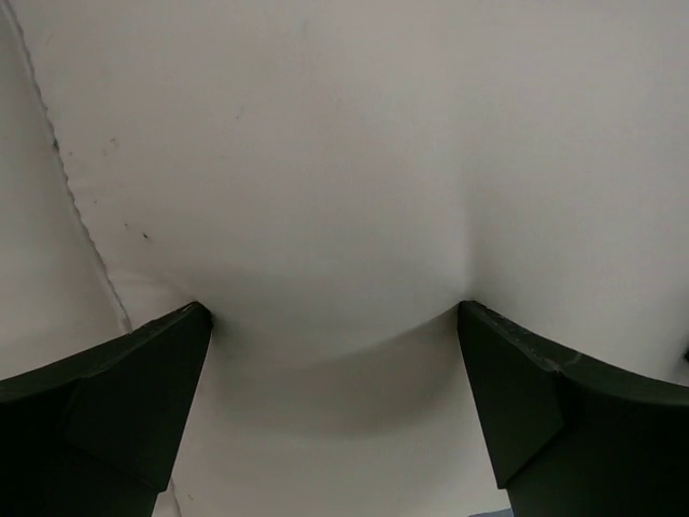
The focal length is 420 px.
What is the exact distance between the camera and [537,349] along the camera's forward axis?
96mm

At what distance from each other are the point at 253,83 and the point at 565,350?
0.353 feet

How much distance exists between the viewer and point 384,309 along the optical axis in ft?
0.467

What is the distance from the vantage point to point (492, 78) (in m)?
0.125

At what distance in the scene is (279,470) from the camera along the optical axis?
164mm

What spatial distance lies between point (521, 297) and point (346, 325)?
0.062 m

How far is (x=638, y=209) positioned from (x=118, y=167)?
0.564 ft

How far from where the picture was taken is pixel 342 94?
0.397 feet

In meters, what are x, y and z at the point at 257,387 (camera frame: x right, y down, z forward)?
(-0.033, 0.045, 0.153)

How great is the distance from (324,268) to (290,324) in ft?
0.078

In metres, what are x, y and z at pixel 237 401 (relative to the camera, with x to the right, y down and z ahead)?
(-0.041, 0.051, 0.156)

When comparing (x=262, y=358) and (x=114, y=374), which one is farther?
(x=262, y=358)

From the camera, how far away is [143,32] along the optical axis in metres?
0.116

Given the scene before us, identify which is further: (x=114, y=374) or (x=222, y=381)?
(x=222, y=381)

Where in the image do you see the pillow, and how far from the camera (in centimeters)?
(345, 163), 12.7 centimeters

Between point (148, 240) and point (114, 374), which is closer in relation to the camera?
point (114, 374)

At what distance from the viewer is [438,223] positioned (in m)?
0.134

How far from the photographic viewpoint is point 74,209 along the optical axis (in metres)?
0.134
